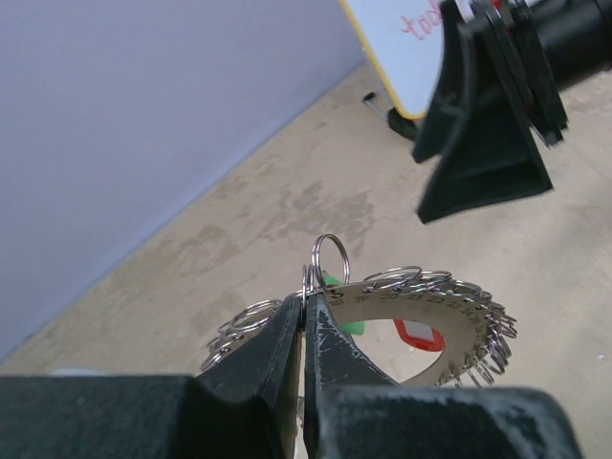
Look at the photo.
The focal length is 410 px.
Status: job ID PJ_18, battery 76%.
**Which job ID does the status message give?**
The job ID is PJ_18.

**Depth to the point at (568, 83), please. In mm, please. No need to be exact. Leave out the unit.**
225

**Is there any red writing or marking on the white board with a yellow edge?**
Yes, there is.

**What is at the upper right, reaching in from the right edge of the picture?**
It is a black, angular mechanical part that looks like a gripper jaw.

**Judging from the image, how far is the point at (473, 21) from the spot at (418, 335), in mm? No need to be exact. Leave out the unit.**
149

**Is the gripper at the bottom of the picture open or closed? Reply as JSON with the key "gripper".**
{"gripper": "closed"}

